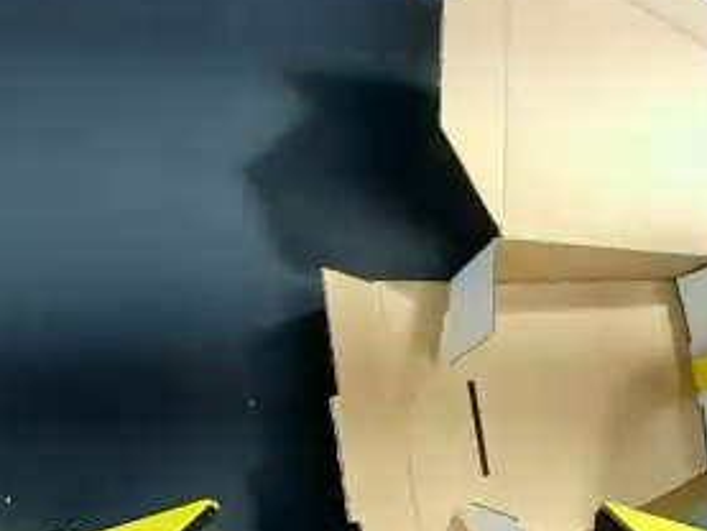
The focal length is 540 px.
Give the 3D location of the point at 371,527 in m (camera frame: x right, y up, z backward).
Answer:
(0.005, -0.096, -0.182)

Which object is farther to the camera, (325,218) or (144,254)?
(325,218)

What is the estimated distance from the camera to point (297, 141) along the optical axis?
0.789 ft

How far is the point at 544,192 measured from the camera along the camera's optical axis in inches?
8.85

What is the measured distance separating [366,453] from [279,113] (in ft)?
0.50

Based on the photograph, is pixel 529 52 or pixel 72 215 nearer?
pixel 72 215

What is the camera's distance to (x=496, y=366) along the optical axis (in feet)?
0.79

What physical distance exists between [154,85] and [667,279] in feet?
1.06

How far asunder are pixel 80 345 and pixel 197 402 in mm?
49

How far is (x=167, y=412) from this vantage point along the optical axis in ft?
0.60

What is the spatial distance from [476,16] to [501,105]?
4.0cm

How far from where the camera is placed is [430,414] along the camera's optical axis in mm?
221

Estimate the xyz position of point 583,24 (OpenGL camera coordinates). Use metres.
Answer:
(0.107, 0.121, -0.227)

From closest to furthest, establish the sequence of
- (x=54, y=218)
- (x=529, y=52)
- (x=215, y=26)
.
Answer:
(x=54, y=218), (x=529, y=52), (x=215, y=26)

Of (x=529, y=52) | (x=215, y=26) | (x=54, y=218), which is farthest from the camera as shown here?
(x=215, y=26)

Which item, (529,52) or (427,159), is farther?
(427,159)

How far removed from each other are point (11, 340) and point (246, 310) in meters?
0.09

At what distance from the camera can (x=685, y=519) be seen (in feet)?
0.74

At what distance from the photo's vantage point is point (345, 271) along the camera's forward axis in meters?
0.23

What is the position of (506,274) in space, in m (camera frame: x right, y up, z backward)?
(0.073, -0.004, -0.250)

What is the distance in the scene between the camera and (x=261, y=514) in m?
0.18

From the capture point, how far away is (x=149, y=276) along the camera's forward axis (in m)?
0.20

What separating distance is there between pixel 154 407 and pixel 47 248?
0.242 ft
